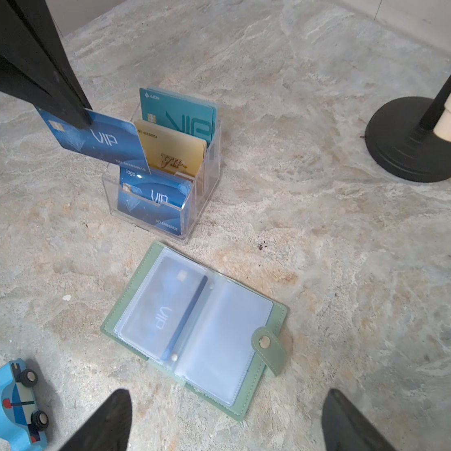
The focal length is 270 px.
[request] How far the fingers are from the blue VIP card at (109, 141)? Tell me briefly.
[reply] Close to 19.3 cm.
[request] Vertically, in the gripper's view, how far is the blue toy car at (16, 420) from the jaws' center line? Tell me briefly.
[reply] 13.1 cm down relative to the gripper axis.
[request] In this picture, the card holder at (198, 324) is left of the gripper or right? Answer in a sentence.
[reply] The answer is left.
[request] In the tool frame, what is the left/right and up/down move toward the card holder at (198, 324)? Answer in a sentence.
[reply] Move the gripper 1.9 cm left and 9.2 cm down.
